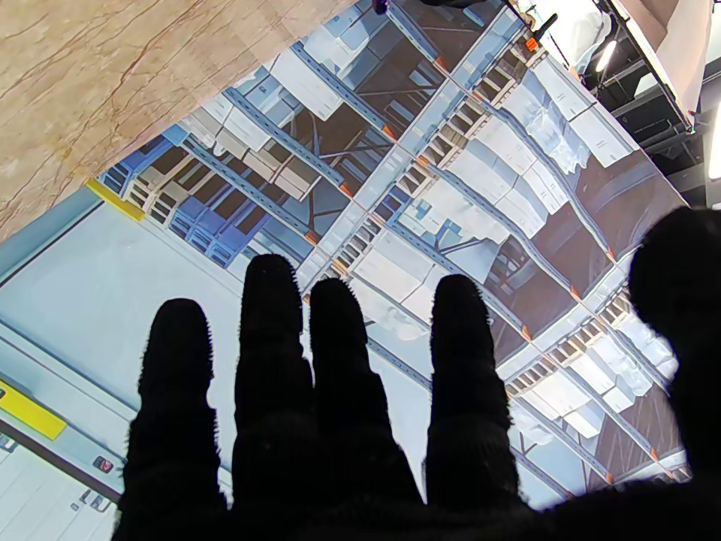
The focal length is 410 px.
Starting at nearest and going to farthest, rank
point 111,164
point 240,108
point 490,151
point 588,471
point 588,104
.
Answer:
point 111,164 < point 240,108 < point 588,471 < point 490,151 < point 588,104

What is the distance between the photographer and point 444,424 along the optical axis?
102mm

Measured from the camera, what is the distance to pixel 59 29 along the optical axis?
0.792 feet

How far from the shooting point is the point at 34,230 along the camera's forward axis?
414 mm

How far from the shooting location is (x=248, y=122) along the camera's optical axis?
561 millimetres

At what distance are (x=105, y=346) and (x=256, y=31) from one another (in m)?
0.39

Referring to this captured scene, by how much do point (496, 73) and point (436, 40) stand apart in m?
0.15

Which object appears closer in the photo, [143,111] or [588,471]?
[143,111]

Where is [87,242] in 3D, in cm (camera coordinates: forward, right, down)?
(43.5, -29.4, -3.1)

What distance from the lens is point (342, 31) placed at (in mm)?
688

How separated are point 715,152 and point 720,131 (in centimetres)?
17.1

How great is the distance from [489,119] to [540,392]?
19.84 inches

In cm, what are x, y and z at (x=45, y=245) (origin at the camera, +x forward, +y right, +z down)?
(41.7, -32.7, -2.6)

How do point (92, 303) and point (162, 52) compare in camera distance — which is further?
point (92, 303)

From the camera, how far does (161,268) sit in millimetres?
458

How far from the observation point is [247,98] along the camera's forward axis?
1.875 feet

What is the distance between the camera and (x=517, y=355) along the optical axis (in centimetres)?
63.9

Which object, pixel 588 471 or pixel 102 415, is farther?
pixel 588 471

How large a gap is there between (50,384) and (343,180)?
41.9 centimetres

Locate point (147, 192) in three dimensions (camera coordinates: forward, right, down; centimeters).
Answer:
(47.6, -25.0, -9.2)

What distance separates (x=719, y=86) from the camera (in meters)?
4.04

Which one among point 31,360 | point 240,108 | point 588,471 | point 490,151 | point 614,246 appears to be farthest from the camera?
point 614,246

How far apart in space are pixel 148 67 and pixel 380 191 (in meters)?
0.35
